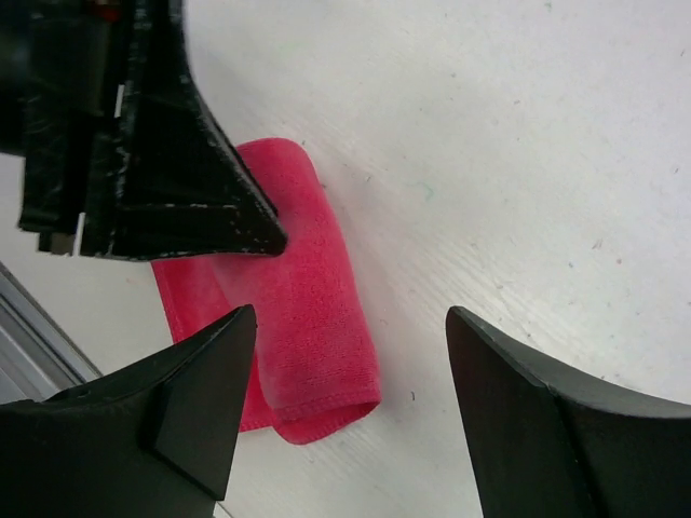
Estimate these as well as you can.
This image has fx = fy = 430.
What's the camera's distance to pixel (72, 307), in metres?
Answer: About 0.281 meters from the camera.
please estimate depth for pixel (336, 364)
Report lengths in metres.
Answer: Its depth is about 0.194 meters.
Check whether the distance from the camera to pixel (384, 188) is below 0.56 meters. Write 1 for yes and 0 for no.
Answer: 1
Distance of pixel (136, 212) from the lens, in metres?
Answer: I'd say 0.156 meters.
